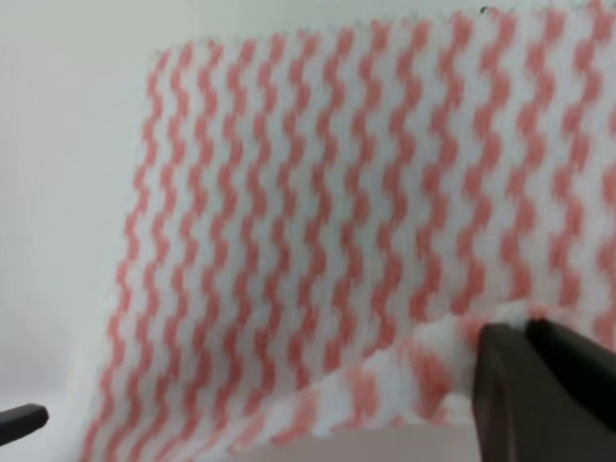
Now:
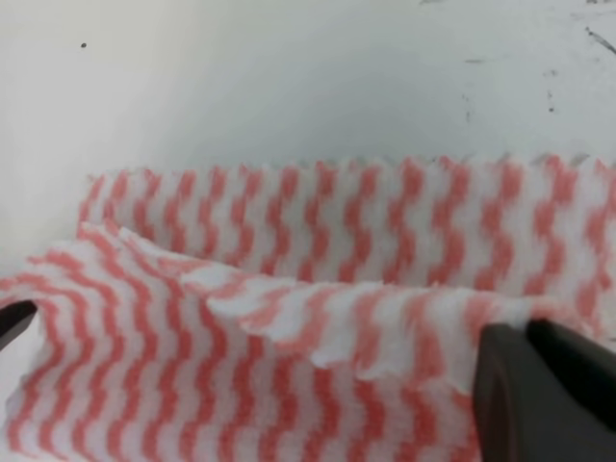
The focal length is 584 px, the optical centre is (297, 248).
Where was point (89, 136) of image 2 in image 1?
[156, 15]
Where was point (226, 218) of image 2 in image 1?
[286, 76]
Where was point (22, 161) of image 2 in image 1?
[92, 42]
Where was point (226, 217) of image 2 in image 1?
[286, 75]
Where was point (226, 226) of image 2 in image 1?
[286, 83]
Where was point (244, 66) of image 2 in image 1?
out of view
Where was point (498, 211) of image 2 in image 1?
[542, 52]
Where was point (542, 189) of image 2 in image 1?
[583, 30]
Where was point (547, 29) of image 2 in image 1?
out of view
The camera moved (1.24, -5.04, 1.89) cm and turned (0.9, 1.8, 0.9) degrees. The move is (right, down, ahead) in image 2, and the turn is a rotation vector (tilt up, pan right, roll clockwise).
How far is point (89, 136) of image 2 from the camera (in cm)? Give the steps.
In image 1: (156, 15)
Lens distortion: small
With the camera's turn undone = (156, 15) rotated by (-0.9, -1.8, -0.9) degrees = (134, 26)
Parallax in y = 26 - 136 = -110 px
Pixels from centre = 26 - 248 = -222 px
Depth = (focal length × move down - pixels from centre × move ahead) / parallax = (584 × (-5.04) - (-222) × 1.89) / (-110) = (-2943.36 - (-419.58)) / (-110) = -2523.78 / (-110) = 22.9 cm
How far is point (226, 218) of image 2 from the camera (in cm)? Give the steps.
In image 1: (286, 76)
Lens distortion: small
With the camera's turn undone = (286, 76) rotated by (-0.9, -1.8, -0.9) degrees = (265, 86)
Parallax in y = 86 - 218 = -132 px
Pixels from centre = 86 - 248 = -162 px
Depth = (focal length × move down - pixels from centre × move ahead) / parallax = (584 × (-5.04) - (-162) × 1.89) / (-132) = (-2943.36 - (-306.18)) / (-132) = -2637.18 / (-132) = 20.0 cm
